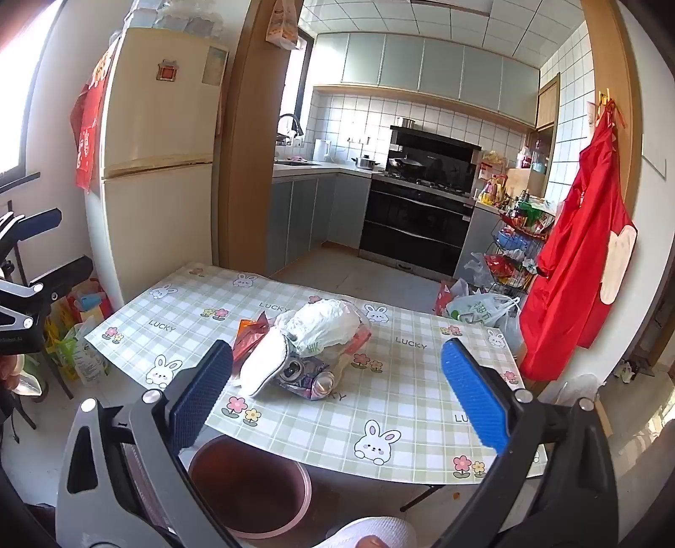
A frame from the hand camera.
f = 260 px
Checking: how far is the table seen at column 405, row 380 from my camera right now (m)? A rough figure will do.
0.58 m, roughly.
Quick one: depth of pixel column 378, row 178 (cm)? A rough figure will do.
I'd say 213 cm.
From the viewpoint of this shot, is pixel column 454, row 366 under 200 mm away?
Yes.
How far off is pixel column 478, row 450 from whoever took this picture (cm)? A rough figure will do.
Roughly 39 cm from the viewpoint.
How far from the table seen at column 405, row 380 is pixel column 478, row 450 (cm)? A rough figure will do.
Estimated: 26 cm.
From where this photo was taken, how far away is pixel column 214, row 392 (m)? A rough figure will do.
It's about 0.09 m away.
